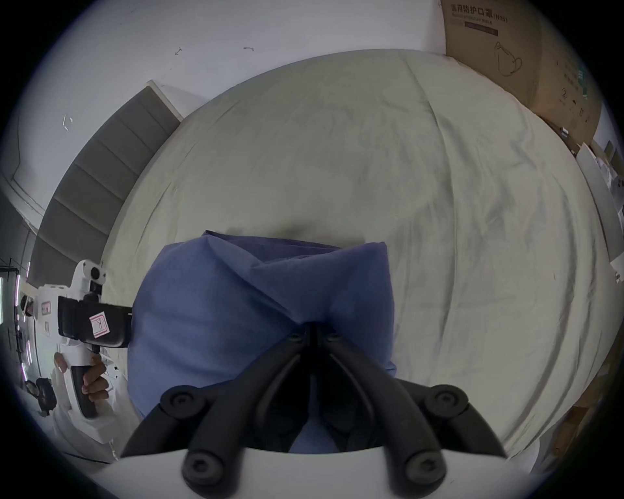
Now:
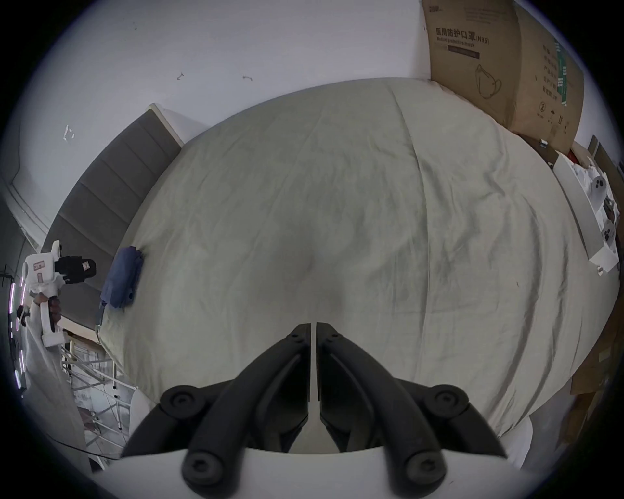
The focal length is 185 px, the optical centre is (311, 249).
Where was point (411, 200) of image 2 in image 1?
[430, 155]
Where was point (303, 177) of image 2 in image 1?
[296, 132]
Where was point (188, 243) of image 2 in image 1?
[168, 212]
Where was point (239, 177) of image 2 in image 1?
[227, 139]
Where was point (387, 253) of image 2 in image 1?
[399, 218]
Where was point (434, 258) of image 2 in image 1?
[462, 229]
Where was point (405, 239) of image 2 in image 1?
[424, 201]
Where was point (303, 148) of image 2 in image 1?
[300, 105]
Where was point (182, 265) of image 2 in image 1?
[160, 236]
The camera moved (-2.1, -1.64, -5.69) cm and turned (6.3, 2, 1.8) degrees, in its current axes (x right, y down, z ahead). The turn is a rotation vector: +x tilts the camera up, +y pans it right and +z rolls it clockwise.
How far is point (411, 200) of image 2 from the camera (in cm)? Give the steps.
In image 1: (430, 155)
Lens distortion: too large to triangulate
Depth by eye ≈ 21.9 cm
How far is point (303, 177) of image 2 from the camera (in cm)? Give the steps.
In image 1: (296, 132)
Lens distortion: too large to triangulate
Depth by eye ≈ 29.7 cm
